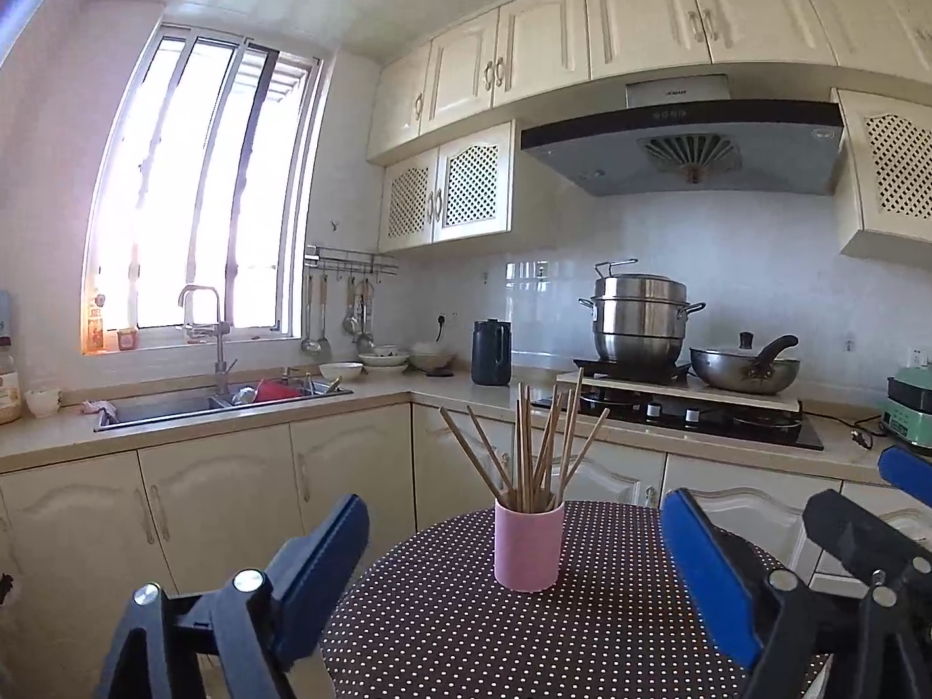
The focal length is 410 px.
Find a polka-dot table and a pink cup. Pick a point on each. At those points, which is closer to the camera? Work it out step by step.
Polka-dot table: pixel (511, 684), depth ≈ 29.4 cm
Pink cup: pixel (528, 545), depth ≈ 43.2 cm
Depths: 29.4 < 43.2
Closer: polka-dot table
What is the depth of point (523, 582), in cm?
43.9
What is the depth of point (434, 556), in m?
0.515
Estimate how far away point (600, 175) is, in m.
1.244
